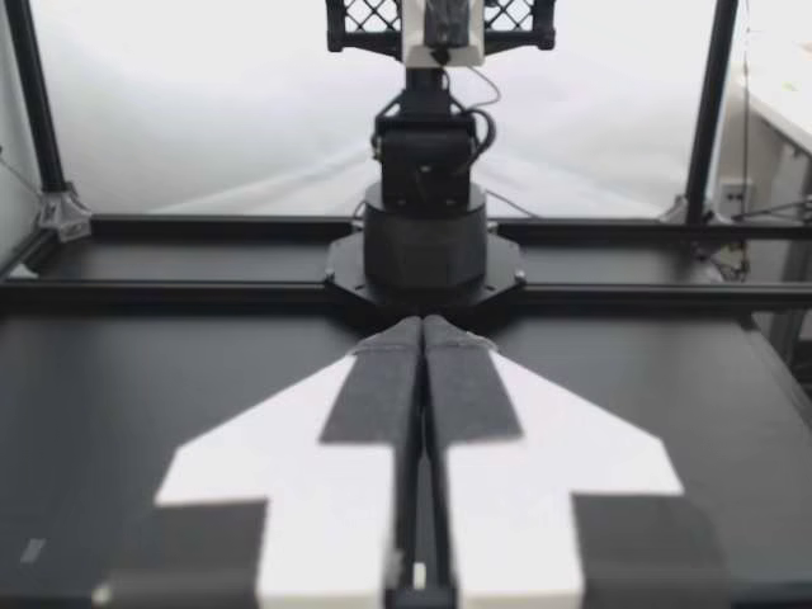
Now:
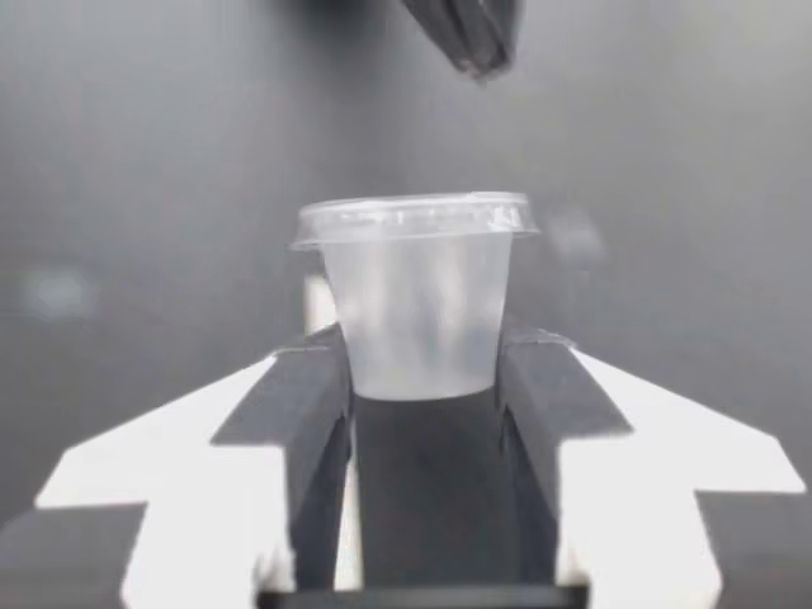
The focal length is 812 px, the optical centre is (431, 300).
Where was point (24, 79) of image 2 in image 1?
[231, 414]
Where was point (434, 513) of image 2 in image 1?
out of view
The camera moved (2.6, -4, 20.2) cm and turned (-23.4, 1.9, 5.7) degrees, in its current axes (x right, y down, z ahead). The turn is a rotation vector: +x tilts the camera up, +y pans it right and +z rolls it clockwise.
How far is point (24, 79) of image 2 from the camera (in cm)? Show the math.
Same point in image 1: (231, 414)
Lens distortion: small
With the camera's turn undone = (231, 414) rotated by (23.4, -1.9, -5.7) degrees = (193, 98)
Disparity in x = 193 − 24 = 169 px
Pixels from centre = 193 − 431 = -238 px
Depth = (focal length × move right − pixels from centre × move ahead) ÷ disparity = (812 × 2.6 − (-238) × 20.2) ÷ 169 = (2111.2 − (-4807.6)) ÷ 169 = 6918.8 ÷ 169 = 40.9 cm
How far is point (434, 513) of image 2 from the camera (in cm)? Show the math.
Same point in image 1: out of view, so can't triangulate
Depth ≈ 26.4 cm
